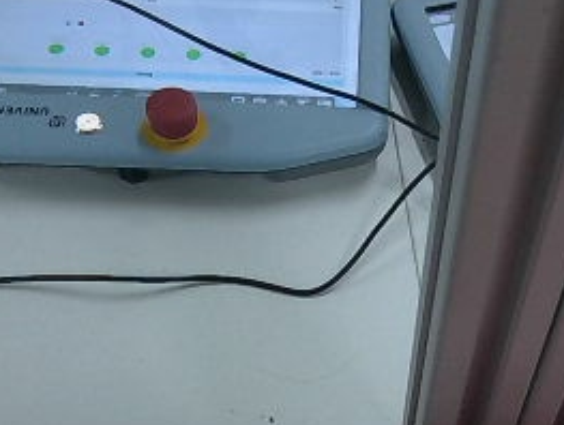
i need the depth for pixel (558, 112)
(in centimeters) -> It's about 19.4 cm away.
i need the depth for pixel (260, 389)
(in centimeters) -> It's about 54.1 cm away.
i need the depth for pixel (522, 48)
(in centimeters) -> It's about 18.0 cm away.
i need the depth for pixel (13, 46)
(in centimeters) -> It's about 66.8 cm away.
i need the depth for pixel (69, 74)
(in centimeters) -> It's about 65.0 cm away.
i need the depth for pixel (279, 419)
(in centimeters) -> It's about 52.8 cm away.
